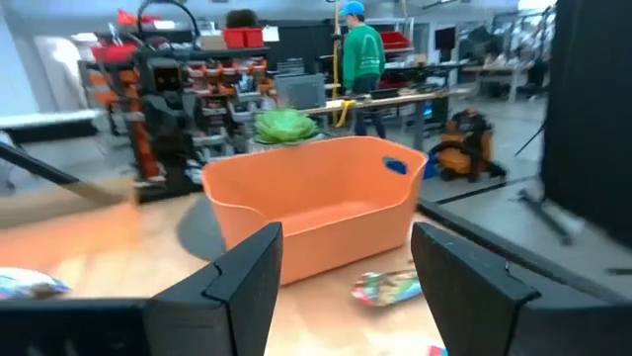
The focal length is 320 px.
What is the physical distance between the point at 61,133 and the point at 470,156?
13.396 feet

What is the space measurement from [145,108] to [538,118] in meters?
5.23

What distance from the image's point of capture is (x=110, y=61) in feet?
7.38

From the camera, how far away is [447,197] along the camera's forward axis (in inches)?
98.49

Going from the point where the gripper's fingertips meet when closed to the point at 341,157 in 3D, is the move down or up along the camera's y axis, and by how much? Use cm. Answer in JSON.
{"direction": "up", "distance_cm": 5.6}

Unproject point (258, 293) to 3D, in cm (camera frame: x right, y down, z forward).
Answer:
(-1.4, 2.7, 7.6)

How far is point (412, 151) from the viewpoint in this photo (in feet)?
1.39

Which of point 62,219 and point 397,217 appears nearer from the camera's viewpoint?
point 397,217

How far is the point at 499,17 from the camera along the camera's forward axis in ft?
17.00

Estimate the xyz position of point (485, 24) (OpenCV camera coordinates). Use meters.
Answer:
(2.775, -2.599, 5.248)

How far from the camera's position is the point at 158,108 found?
477mm

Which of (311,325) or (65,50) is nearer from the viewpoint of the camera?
(311,325)

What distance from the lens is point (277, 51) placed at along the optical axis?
3.87 m

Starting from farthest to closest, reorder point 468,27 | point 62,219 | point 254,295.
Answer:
point 468,27 → point 62,219 → point 254,295

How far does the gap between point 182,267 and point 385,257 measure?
0.27m

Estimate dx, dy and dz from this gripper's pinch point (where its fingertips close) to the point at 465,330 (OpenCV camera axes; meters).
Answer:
(0.025, 0.017, -0.034)

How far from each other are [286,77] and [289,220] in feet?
6.28

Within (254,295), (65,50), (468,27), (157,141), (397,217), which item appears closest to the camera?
(254,295)

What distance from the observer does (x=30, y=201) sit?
55.5cm

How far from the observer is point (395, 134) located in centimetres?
383.8

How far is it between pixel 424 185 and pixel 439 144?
0.41 m

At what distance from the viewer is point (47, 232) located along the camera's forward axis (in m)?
0.45

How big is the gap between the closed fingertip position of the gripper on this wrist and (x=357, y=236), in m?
0.27

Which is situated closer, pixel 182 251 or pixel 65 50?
pixel 182 251

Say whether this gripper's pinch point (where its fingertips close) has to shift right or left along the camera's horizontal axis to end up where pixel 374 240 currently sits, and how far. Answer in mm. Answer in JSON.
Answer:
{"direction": "right", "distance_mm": 57}

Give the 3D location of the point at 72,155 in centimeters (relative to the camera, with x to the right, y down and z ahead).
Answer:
(-268.2, -27.5, 344.6)

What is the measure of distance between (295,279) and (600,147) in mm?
2152
